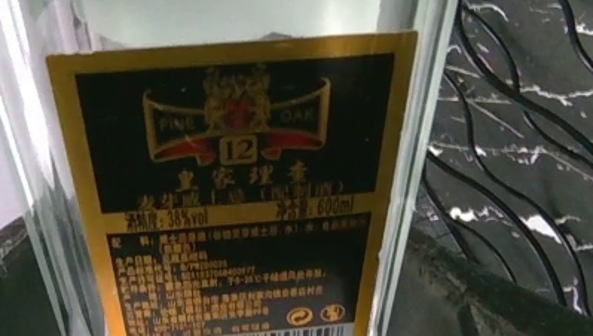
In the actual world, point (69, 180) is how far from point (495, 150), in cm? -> about 29.5 centimeters
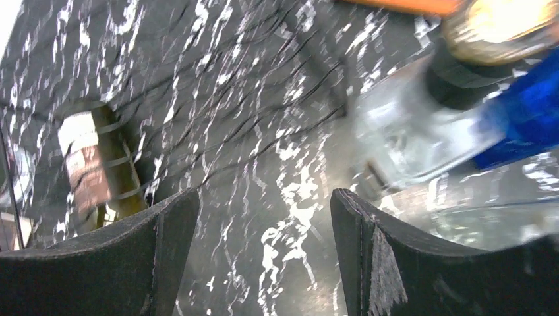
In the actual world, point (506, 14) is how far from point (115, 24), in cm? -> about 56.9 centimeters
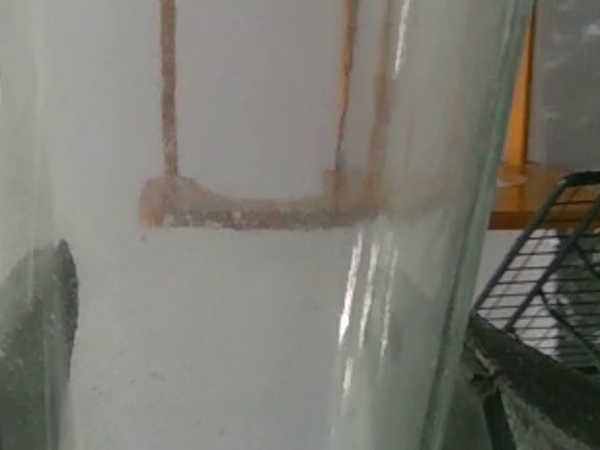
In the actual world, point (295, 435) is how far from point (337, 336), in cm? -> about 1.3 centimeters
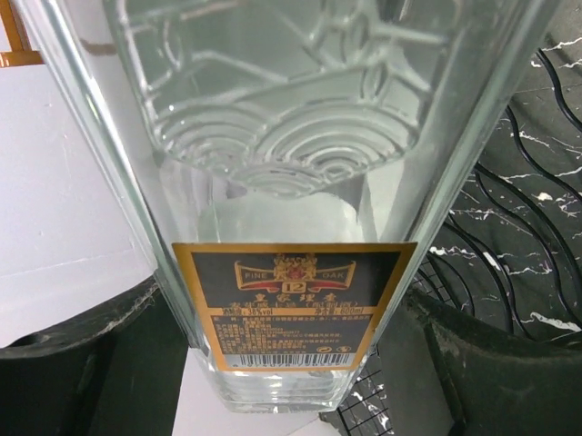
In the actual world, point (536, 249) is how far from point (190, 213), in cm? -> about 28.4 centimeters
